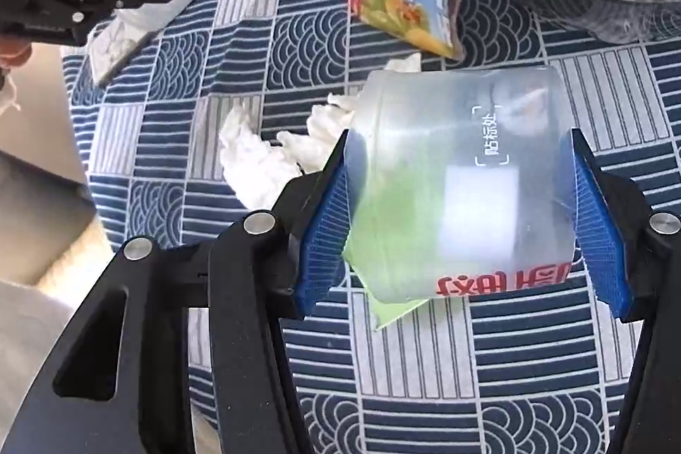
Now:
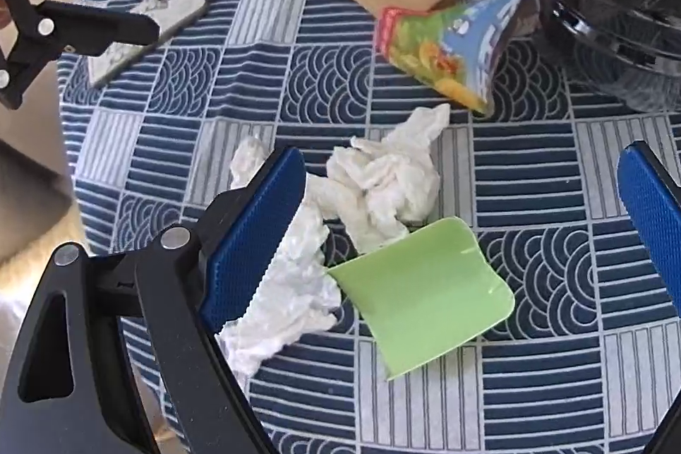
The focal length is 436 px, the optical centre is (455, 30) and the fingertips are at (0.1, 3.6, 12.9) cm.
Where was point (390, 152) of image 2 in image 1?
[364, 104]
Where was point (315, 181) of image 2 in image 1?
[297, 140]
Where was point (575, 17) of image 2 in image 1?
out of view
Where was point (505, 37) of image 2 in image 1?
out of view
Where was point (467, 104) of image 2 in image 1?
[437, 52]
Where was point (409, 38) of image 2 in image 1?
out of view
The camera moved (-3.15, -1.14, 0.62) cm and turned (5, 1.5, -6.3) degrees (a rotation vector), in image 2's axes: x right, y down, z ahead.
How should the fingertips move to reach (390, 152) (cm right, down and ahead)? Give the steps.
Same point in image 1: (364, 104)
Lens distortion: small
Corrected for the turn = (364, 104) rotated by (-5, -1.5, 6.3) degrees = (340, 133)
Shift in x = 340 - 390 = -50 px
Pixels from centre = 340 - 455 = -115 px
Depth = (focal length * move right - pixels from centre * move ahead) / shift = (436 * (-3.15) - (-115) * 0.62) / (-50) = (-1373.4 - (-71.3)) / (-50) = -1302.1 / (-50) = 26.0 cm
Right of the camera ~ -4.0 cm
Down from the camera ~ 7.6 cm
Offset = (right, down, depth) - fingertips = (-4.0, 7.6, 26.0) - (0.1, 3.6, 12.9) = (-4.1, 4.0, 13.1) cm
Would closing now pinch that exact spot? no
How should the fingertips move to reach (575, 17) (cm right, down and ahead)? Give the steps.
Same point in image 1: out of view, so can't triangulate
Depth ~ 24.9 cm
Right of the camera ~ 7.1 cm
Down from the camera ~ -0.8 cm
Offset = (right, down, depth) - fingertips = (7.1, -0.8, 24.9) - (0.1, 3.6, 12.9) = (7.0, -4.4, 12.0) cm
Would closing now pinch that exact spot? no
